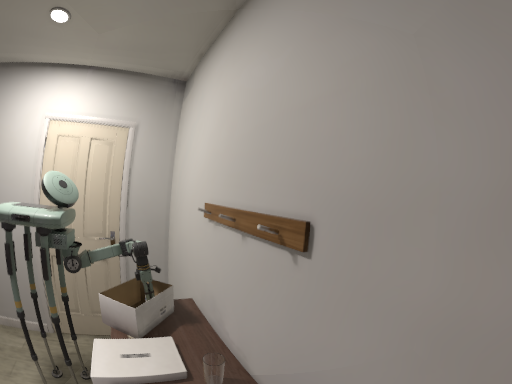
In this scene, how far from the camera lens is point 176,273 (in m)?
1.667

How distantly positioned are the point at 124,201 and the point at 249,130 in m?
1.512

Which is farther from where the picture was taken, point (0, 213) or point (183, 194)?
point (183, 194)

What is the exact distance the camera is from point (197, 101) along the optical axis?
1.515 meters

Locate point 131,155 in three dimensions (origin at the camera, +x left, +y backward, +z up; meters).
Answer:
(1.086, -1.817, 0.318)

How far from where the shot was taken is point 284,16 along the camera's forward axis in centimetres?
65.4

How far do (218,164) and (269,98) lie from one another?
42.6 centimetres

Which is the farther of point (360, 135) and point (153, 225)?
point (153, 225)

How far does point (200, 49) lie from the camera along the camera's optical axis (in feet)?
4.916

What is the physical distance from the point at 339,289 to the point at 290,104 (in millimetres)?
479

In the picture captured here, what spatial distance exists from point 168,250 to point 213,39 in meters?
1.796

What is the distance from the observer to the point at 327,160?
1.572ft

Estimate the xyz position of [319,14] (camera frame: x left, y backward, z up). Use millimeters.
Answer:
(-178, -504, 498)

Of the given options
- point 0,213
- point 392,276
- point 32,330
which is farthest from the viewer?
point 32,330

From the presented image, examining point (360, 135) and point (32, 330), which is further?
point (32, 330)

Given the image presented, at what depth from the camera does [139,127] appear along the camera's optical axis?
1841 millimetres

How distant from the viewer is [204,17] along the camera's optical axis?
1132 mm

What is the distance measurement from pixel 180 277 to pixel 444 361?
1.620 metres

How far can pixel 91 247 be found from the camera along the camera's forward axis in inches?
64.33

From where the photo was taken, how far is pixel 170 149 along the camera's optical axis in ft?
6.556

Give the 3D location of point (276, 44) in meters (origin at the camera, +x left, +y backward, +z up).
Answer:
(-0.070, -0.687, 0.506)

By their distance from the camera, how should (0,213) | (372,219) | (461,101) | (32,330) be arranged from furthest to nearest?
(32,330) → (0,213) → (372,219) → (461,101)

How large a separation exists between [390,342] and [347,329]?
0.326ft
